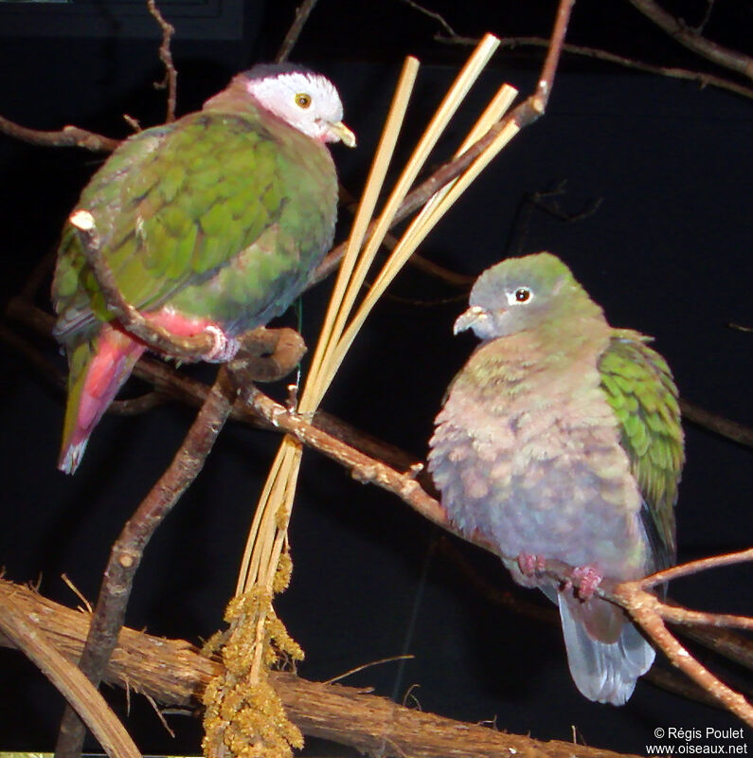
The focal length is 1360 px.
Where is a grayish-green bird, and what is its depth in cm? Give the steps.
Location: (564, 454)
Opposite edges: (519, 261), (621, 700)
Size in pixels = sqrt((621 - 519)**2 + (700 - 261)**2) = 451 px
Actual size ~ 17.5 cm
Distance = focal length * actual size / size in pixels = 1360 * 17.5 / 451 = 52.8 cm
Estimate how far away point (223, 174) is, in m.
0.531
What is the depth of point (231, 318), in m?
0.529
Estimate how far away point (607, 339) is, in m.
0.551
